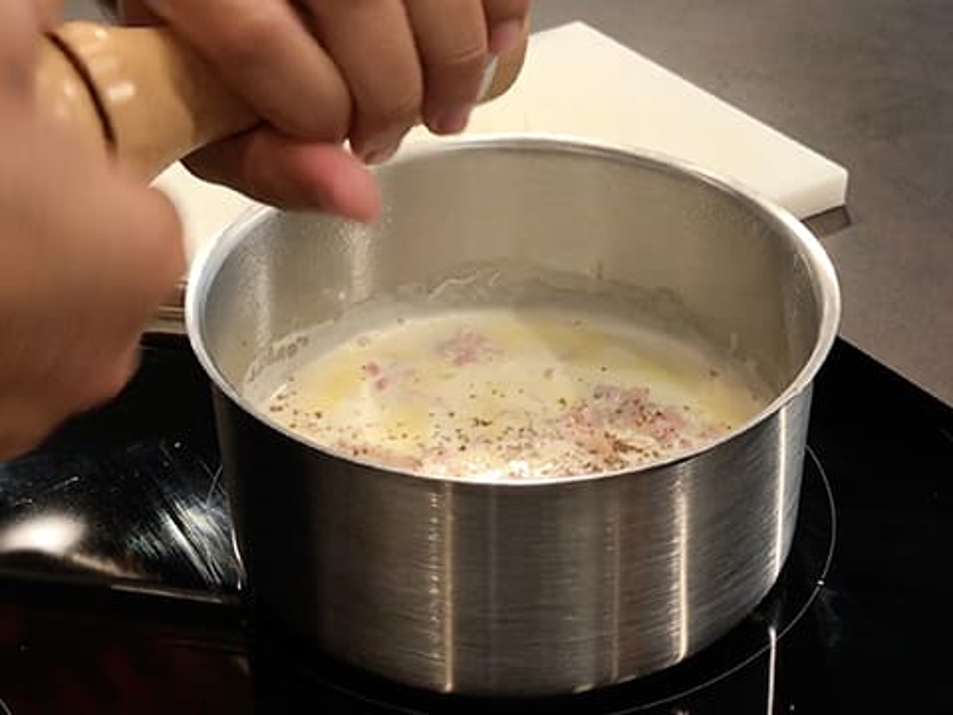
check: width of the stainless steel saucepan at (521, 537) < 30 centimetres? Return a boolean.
True

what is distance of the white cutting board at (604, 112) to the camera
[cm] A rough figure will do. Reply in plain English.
The distance between the lens and the white cutting board at (604, 112) is 83 centimetres.

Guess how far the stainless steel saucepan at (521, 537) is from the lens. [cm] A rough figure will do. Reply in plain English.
From the lens, the stainless steel saucepan at (521, 537) is about 56 centimetres away.

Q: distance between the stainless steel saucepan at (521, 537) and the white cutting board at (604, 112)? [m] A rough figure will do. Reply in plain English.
A straight line from the stainless steel saucepan at (521, 537) to the white cutting board at (604, 112) would be 0.30 metres long.

